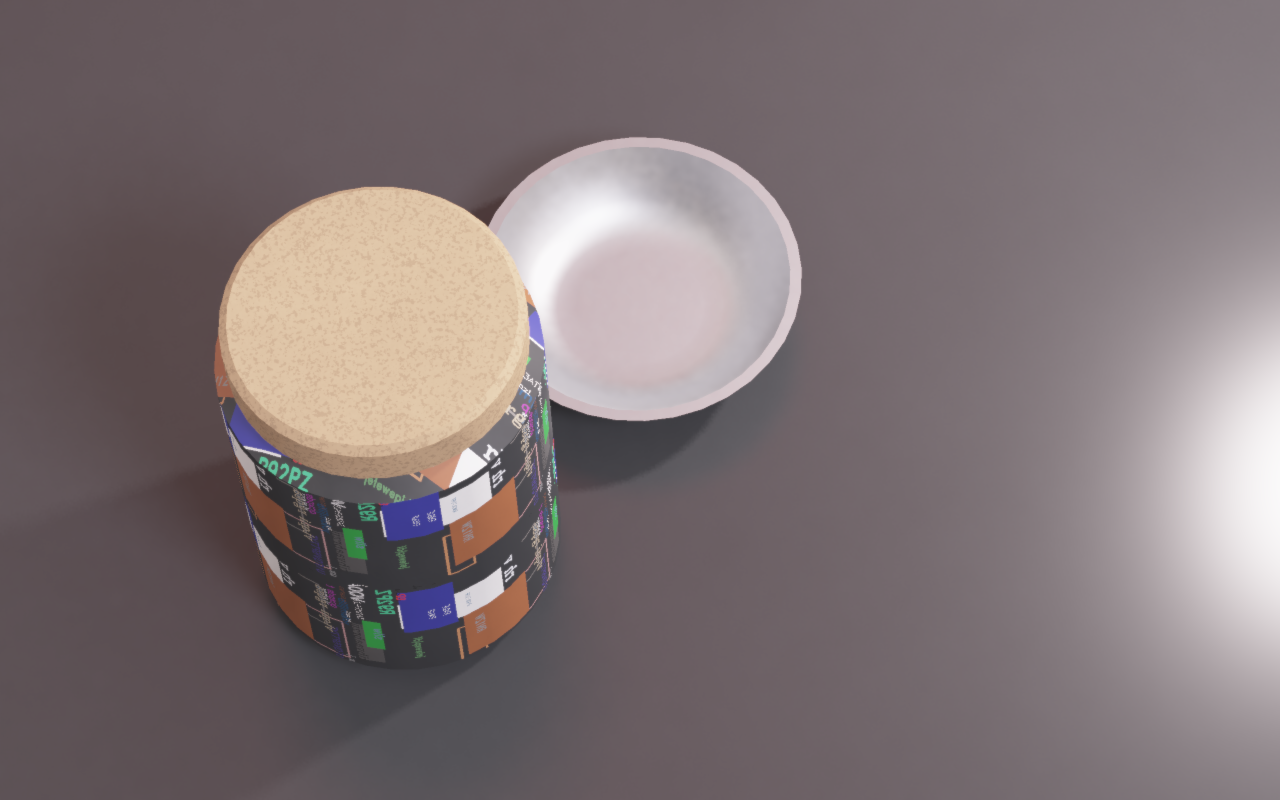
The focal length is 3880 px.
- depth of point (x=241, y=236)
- 106.4 cm
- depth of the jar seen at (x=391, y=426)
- 89.8 cm
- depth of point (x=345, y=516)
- 91.9 cm
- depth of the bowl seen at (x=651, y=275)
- 105.1 cm
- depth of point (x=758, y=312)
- 103.8 cm
